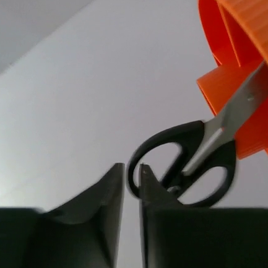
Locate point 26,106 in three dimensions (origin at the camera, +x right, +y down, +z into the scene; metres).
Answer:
(-0.285, -0.074, 0.651)

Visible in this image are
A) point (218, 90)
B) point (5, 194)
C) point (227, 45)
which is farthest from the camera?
point (5, 194)

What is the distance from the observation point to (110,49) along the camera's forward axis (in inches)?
22.48

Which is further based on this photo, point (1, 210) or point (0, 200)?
point (0, 200)

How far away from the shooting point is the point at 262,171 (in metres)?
0.461

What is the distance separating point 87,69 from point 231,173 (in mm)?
503

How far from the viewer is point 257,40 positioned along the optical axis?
0.301 ft

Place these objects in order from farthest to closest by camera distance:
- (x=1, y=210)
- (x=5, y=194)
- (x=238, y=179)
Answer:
1. (x=5, y=194)
2. (x=238, y=179)
3. (x=1, y=210)

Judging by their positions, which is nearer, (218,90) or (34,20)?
(218,90)

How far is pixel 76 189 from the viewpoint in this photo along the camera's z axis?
23.57 inches

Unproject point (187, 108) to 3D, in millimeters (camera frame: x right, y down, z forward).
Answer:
(113, -53, 510)

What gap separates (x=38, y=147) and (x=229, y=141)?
0.582m

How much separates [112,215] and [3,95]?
69.1cm

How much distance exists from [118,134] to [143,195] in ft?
1.551

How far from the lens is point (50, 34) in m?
0.626

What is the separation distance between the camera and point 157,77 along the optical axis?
0.533m

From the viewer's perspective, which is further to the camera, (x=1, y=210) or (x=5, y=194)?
(x=5, y=194)

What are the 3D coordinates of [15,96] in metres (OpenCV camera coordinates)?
(-0.319, -0.100, 0.663)

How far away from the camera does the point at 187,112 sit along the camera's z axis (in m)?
0.510

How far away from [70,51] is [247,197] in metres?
0.523

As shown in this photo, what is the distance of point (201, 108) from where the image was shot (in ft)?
1.641

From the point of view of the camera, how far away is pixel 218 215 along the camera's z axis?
33mm

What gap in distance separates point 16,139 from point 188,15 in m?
0.526
